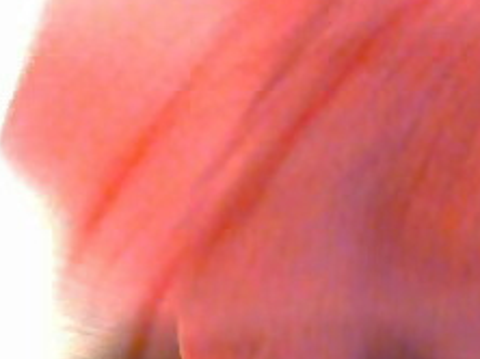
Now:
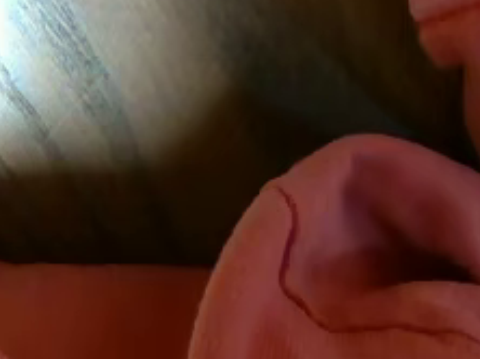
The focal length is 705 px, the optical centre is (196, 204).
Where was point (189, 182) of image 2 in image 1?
out of view
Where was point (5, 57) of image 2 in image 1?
out of view
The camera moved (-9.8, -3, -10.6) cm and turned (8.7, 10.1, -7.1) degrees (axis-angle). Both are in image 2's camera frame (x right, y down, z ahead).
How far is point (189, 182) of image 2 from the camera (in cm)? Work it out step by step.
Match in image 1: out of view, so can't triangulate
Estimated depth ~ 16.6 cm
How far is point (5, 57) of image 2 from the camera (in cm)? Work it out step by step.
Match in image 1: out of view, so can't triangulate
Estimated depth ~ 14.7 cm
